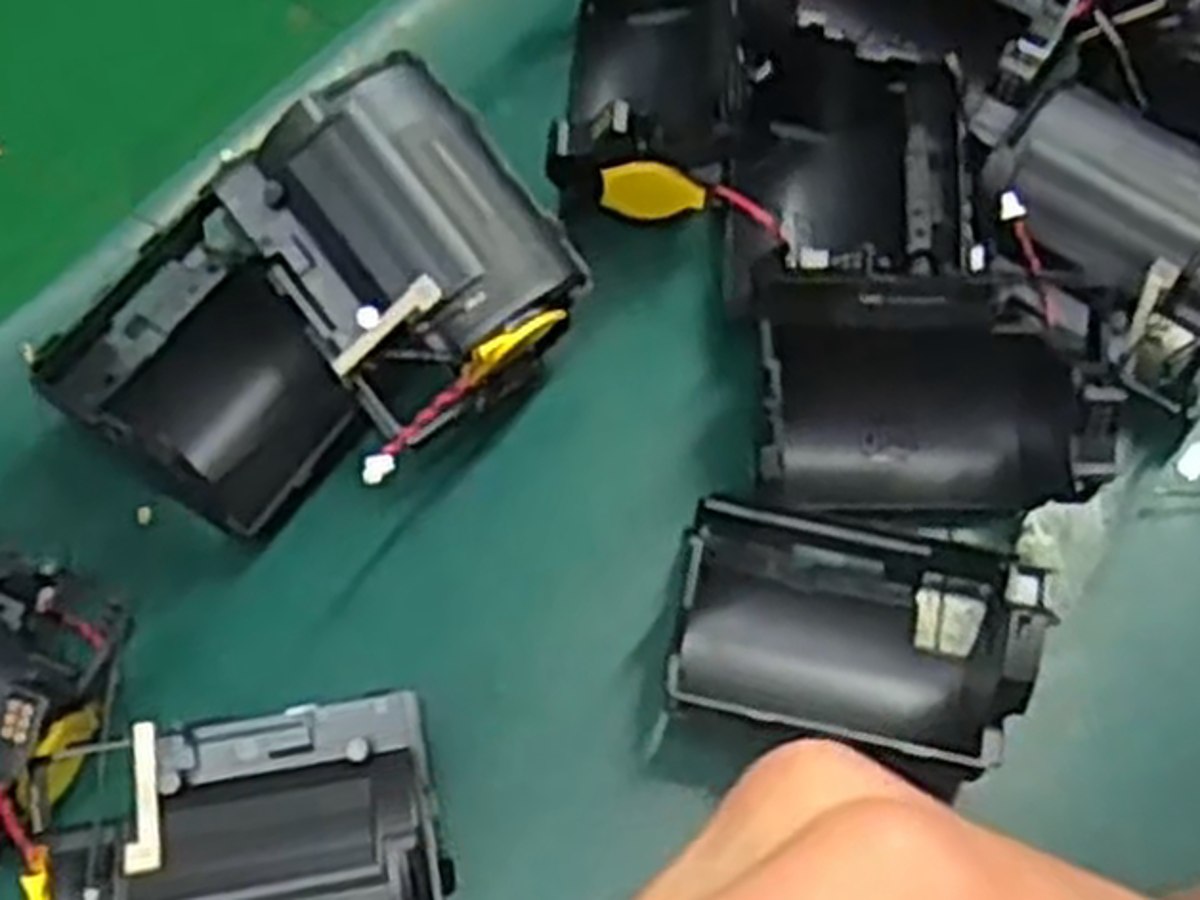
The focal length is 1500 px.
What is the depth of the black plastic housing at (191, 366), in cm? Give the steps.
Edge pixels: (111, 284), (302, 492)
Physical span ≈ 6.1 cm
Apparent span = √((302 − 111)² + (492 − 284)²) = 282 px
Depth = focal length × physical span ÷ apparent span = 1500 × 6.1 ÷ 282 = 32.4 cm
